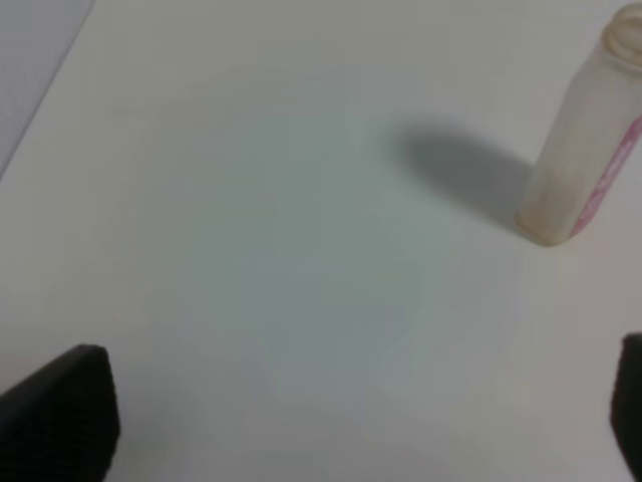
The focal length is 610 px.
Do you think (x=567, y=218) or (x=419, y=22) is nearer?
(x=567, y=218)

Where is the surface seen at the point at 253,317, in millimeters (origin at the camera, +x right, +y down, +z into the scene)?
(-39, 47, 359)

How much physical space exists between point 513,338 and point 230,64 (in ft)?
1.066

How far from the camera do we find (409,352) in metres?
0.343

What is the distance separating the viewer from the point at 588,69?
0.315m

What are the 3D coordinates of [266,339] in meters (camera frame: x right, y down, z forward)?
(-0.031, 0.059, 0.349)

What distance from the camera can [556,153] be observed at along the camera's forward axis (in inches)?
13.92

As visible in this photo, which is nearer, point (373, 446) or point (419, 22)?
point (373, 446)

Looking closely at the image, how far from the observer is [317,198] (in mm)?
420

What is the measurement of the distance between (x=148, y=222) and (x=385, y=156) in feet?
0.569

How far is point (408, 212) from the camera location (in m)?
0.411

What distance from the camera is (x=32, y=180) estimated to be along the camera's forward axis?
0.434m

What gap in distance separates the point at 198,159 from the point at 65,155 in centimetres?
9.7

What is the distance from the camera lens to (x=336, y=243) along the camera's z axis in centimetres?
39.4

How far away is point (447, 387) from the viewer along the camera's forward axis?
0.330m

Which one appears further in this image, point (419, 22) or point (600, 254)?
point (419, 22)

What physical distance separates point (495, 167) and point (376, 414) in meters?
0.207

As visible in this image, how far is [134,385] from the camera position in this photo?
33.2 centimetres

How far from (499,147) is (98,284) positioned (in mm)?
293

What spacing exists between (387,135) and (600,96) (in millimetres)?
175

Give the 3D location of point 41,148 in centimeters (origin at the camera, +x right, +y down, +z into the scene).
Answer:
(-20.6, -6.6, 45.5)
